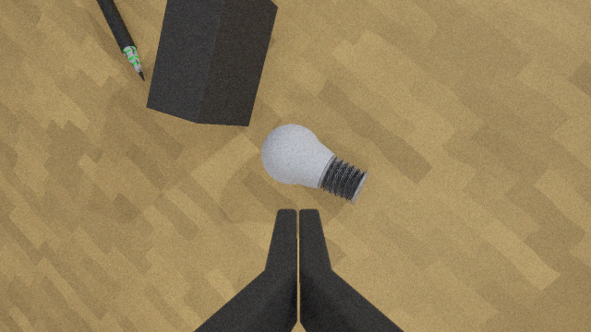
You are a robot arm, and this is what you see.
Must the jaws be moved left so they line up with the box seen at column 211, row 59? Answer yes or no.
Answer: Yes.
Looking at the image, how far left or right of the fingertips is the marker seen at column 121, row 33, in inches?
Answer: 5.7 inches to the left.
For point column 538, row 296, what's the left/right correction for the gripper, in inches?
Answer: 6.1 inches to the right.
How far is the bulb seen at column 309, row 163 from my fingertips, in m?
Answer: 0.112 meters.
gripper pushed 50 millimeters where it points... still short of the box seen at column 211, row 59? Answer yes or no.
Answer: Yes.
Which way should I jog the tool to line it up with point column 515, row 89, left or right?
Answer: Right.
